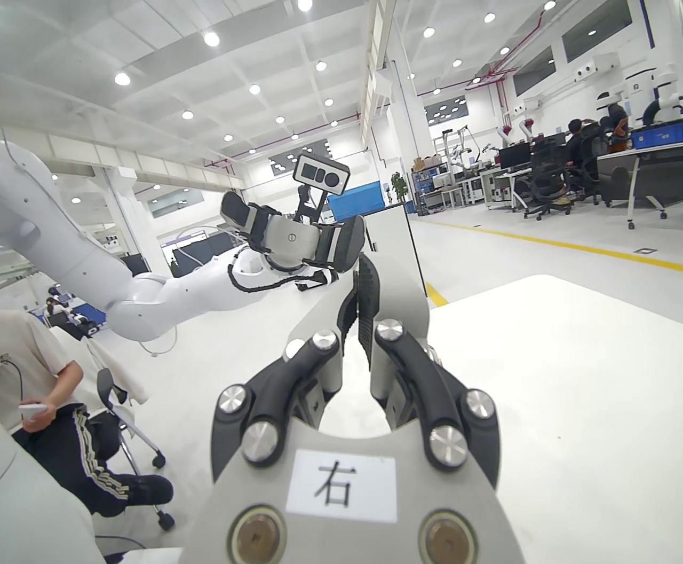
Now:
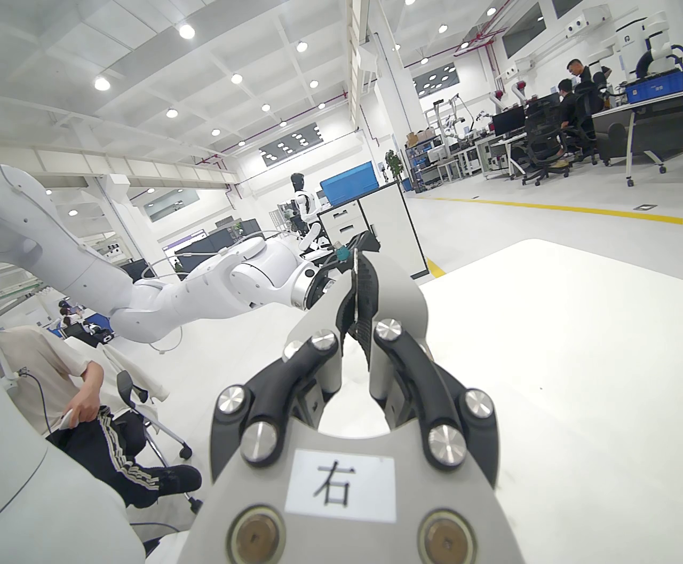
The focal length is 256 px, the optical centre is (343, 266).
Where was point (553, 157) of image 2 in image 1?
[555, 194]
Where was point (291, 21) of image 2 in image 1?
[313, 40]
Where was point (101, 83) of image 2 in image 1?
[122, 77]
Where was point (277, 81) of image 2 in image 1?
[294, 96]
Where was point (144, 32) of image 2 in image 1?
[170, 35]
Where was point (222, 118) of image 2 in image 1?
[236, 125]
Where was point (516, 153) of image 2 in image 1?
[519, 187]
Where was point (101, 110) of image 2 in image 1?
[118, 103]
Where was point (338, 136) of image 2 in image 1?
[347, 154]
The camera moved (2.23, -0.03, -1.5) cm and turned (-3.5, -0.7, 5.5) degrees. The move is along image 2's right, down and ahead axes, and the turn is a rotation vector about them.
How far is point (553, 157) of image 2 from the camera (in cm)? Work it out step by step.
Match in image 1: (555, 194)
Lens distortion: too large to triangulate
Estimated depth ≈ 338.1 cm
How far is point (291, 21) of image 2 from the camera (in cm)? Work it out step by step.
Match in image 1: (313, 40)
Lens distortion: too large to triangulate
Estimated depth ≈ 365.1 cm
